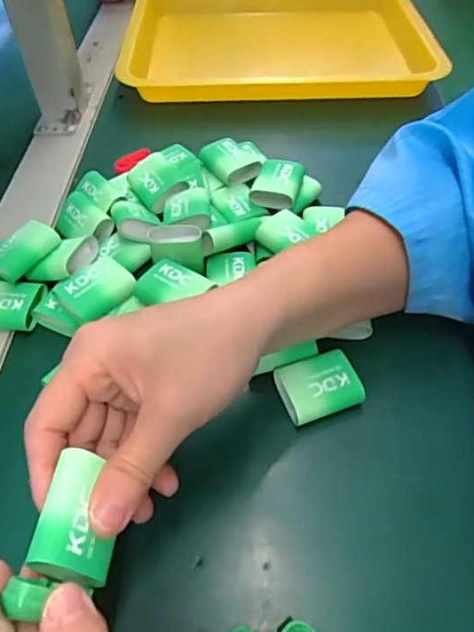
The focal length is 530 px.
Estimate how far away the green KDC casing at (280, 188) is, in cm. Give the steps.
Edges: (252, 184), (301, 184)
Actual span ≈ 3.9 cm
Apparent span = 301 − 252 = 49 px
Depth = focal length × actual span ÷ apparent span = 530 × 3.9 ÷ 49 = 42.2 cm
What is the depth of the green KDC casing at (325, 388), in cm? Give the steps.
Edges: (281, 400), (356, 372)
Actual span ≈ 4.6 cm
Apparent span = √((356 − 281)² + (400 − 372)²) = 80 px
Depth = focal length × actual span ÷ apparent span = 530 × 4.6 ÷ 80 = 30.5 cm
